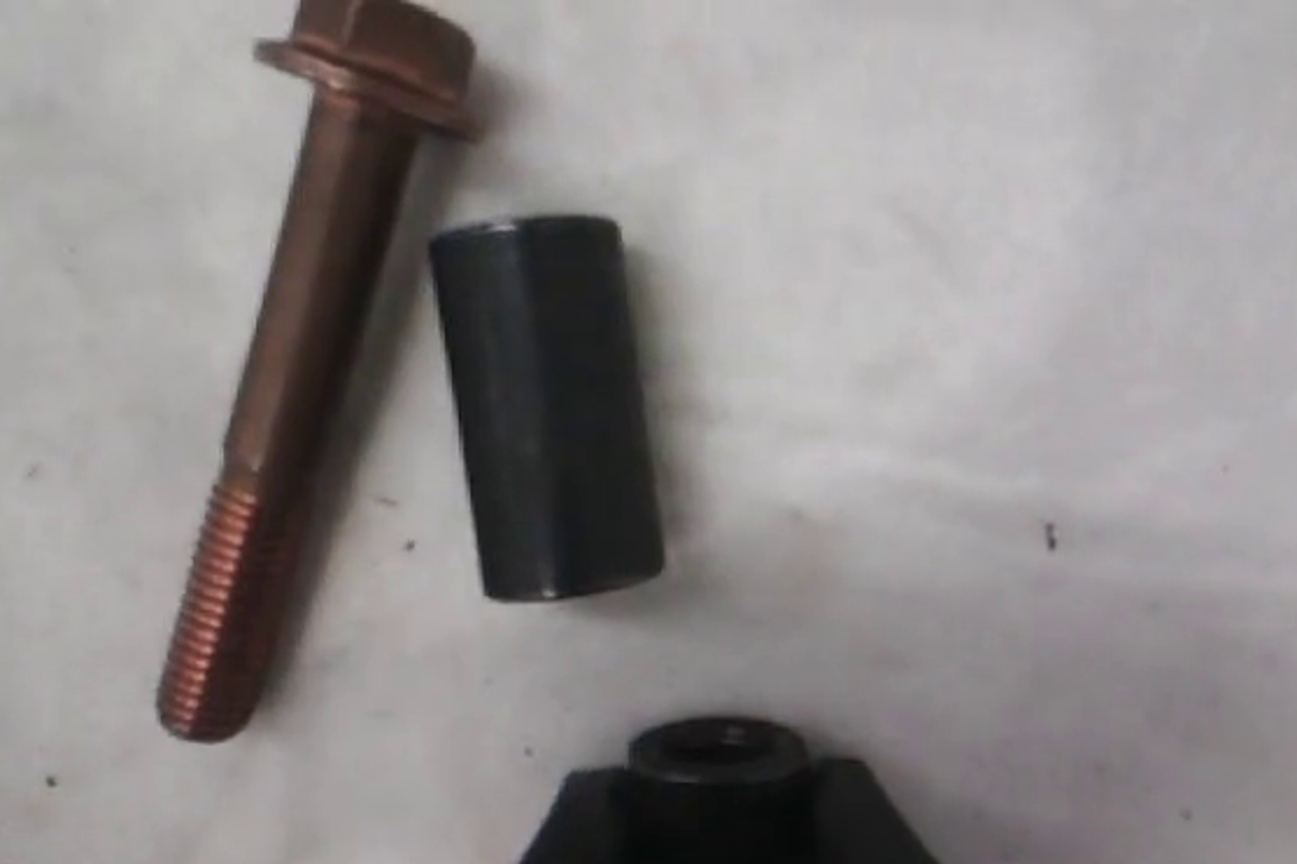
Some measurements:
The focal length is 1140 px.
The object referred to as the loose black sleeve at (550, 411) is roughly 0.03 m long.
The camera is separated from the copper bolt at (306, 371) by 0.11 m.
